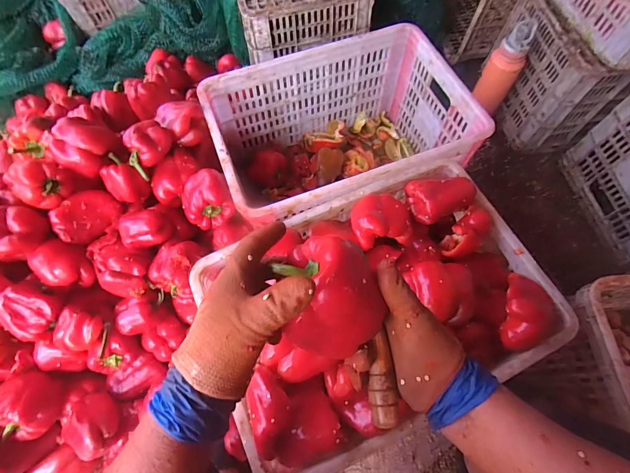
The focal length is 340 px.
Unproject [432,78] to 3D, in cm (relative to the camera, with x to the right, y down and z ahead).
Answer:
(26.5, -35.8, 78.1)

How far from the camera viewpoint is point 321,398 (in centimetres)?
47.4

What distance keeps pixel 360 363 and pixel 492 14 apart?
113.3 cm

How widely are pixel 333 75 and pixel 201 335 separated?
75.1 centimetres

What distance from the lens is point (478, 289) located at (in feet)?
1.826

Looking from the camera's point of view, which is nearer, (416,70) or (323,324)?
(323,324)

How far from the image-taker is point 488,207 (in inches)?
23.06

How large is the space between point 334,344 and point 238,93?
0.653 meters

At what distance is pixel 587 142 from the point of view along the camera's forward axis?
877 millimetres

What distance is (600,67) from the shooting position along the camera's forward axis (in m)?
0.735

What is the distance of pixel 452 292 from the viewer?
50.1 centimetres

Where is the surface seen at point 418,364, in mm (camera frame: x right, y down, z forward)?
(92, 113, 305)

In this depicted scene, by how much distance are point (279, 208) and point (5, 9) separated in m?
1.237

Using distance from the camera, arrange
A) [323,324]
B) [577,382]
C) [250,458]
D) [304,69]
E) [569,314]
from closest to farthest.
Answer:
[323,324] < [250,458] < [569,314] < [577,382] < [304,69]

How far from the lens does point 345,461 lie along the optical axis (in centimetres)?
44.5

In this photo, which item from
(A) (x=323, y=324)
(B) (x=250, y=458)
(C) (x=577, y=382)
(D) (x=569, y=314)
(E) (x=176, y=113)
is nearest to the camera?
(A) (x=323, y=324)

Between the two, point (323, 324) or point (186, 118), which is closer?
point (323, 324)

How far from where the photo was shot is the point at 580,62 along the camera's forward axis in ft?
2.457

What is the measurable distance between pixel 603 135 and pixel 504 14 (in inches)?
17.50

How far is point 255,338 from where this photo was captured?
24.0cm

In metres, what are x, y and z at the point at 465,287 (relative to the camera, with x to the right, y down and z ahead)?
(0.223, 0.076, 0.511)

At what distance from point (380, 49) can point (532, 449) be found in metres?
0.805

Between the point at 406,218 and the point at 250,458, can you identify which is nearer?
the point at 250,458
